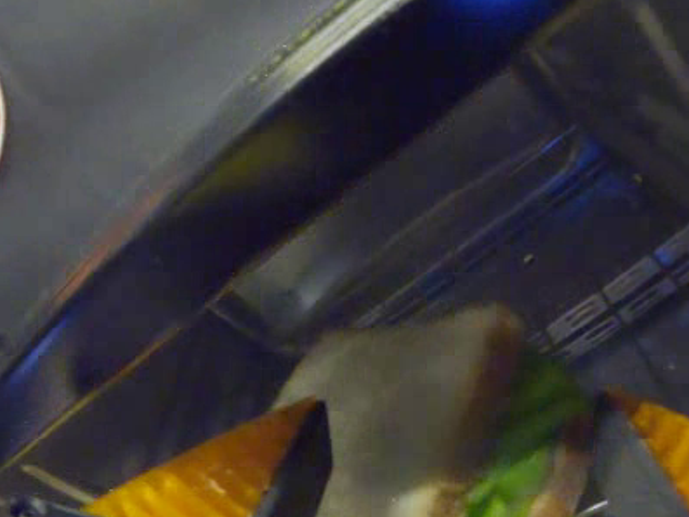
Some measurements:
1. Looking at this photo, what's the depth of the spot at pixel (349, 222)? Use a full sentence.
The spot at pixel (349, 222) sits 45.6 cm from the camera.
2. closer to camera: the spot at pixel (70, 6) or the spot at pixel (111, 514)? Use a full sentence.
Comparing the spot at pixel (70, 6) with the spot at pixel (111, 514), the nearer to the camera is the spot at pixel (111, 514).
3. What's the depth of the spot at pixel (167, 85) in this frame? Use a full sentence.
The image puts the spot at pixel (167, 85) at a depth of 47.7 cm.
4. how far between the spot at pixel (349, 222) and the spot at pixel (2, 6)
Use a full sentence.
distance from the spot at pixel (349, 222) to the spot at pixel (2, 6) is roughly 45.1 cm
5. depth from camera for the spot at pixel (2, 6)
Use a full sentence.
The spot at pixel (2, 6) sits 44.3 cm from the camera.
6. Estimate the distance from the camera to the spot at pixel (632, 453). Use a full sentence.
Seen from the camera, the spot at pixel (632, 453) lies at a depth of 11.0 cm.
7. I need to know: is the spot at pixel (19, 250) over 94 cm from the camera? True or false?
False
